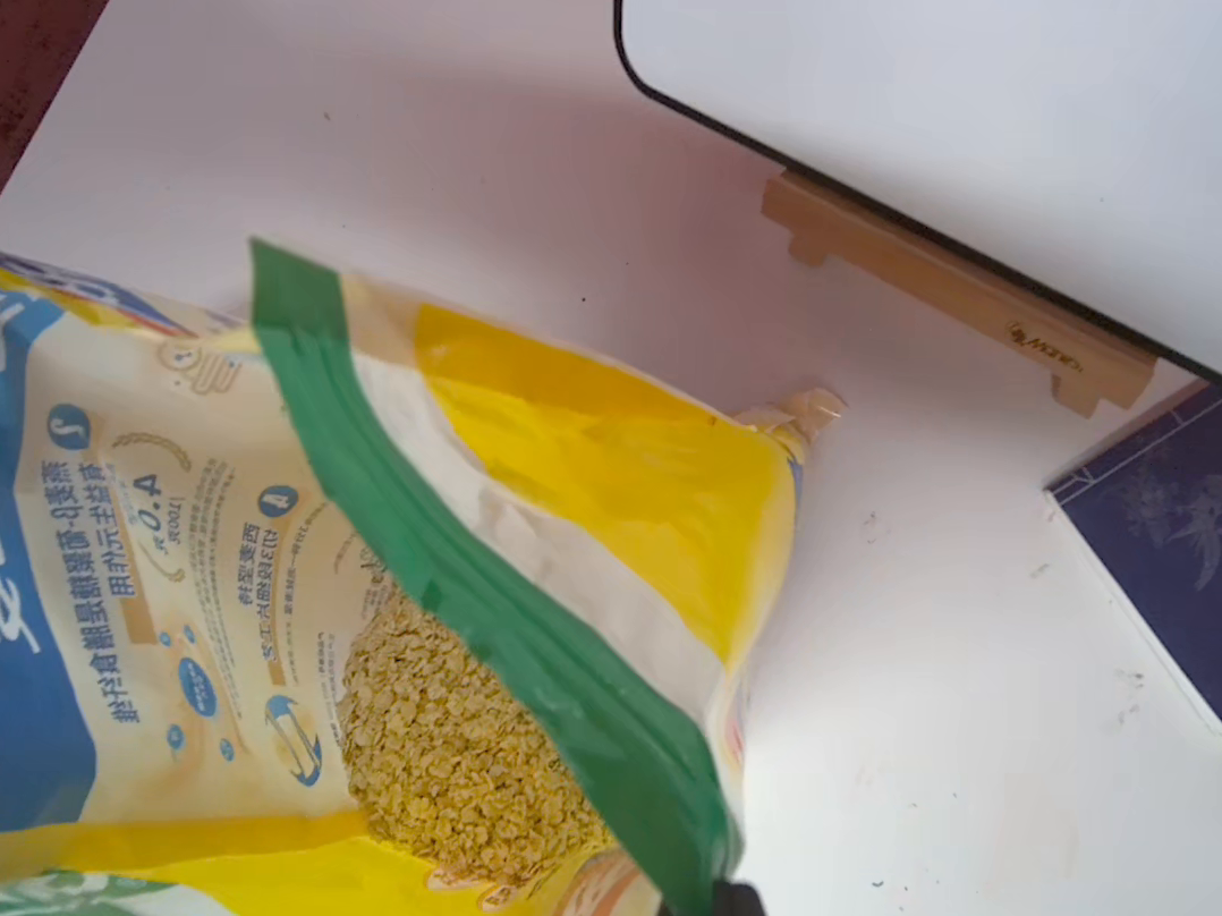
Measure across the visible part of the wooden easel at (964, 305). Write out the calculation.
Real span ≈ 18.9 cm
Opposite edges: (762, 201), (1138, 396)
Span in pixels = √((1138 − 762)² + (396 − 201)²) = 424 px
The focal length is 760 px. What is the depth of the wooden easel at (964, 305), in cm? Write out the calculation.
Distance from the camera = focal length × real span / span in pixels = 760 × 18.9 / 424 = 33.9 cm
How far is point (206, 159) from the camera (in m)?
0.505
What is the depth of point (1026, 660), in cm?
35.2
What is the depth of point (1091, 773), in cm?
33.6
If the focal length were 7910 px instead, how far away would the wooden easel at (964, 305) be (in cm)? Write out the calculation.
Distance from the camera = focal length × real span / span in pixels = 7910 × 18.9 / 424 = 352.6 cm
